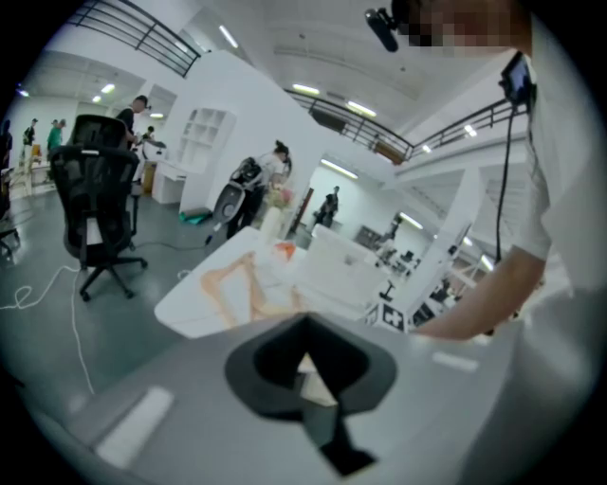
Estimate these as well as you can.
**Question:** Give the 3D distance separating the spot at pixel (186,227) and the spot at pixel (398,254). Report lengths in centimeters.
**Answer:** Approximately 600.0 centimeters.

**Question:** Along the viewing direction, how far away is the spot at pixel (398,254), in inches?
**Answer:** Approximately 184.9 inches.

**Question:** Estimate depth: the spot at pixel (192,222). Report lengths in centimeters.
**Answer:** Approximately 193.2 centimeters.

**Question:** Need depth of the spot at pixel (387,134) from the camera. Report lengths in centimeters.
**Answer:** Approximately 305.2 centimeters.

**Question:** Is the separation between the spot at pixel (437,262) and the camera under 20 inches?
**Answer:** No.

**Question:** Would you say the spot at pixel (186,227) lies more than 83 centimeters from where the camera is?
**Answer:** Yes.

